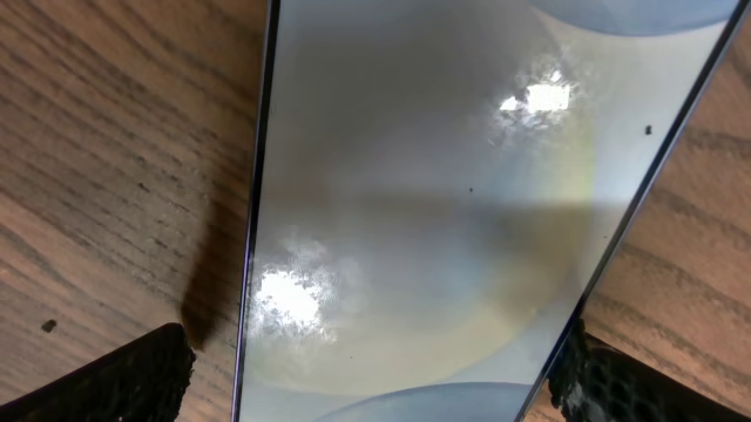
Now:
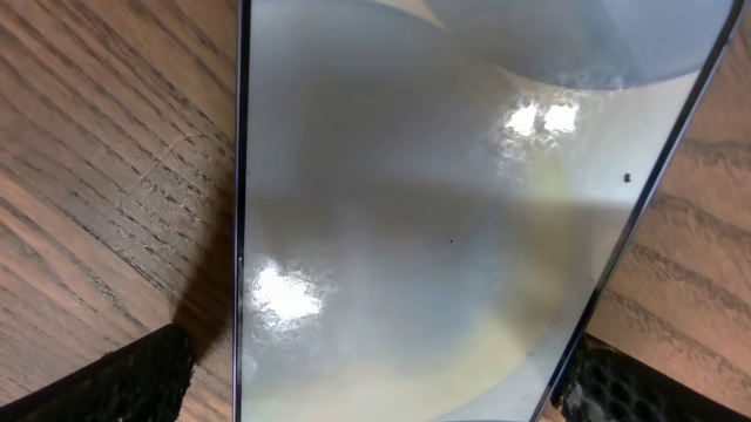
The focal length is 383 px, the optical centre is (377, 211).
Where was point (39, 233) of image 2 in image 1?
out of view
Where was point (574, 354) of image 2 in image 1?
on the gripper
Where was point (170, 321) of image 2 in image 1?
on the gripper
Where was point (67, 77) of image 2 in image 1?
out of view
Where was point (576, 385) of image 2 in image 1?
on the gripper
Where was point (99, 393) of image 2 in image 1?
on the gripper
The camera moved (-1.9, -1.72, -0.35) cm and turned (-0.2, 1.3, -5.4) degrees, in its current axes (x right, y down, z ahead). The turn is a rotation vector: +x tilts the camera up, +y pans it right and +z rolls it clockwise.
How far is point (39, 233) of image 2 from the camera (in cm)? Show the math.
Match in image 1: out of view, so can't triangulate
Depth ≈ 8.6 cm
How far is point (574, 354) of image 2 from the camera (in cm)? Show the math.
Match in image 1: it moves with the camera, so can't triangulate
Depth ≈ 8.9 cm
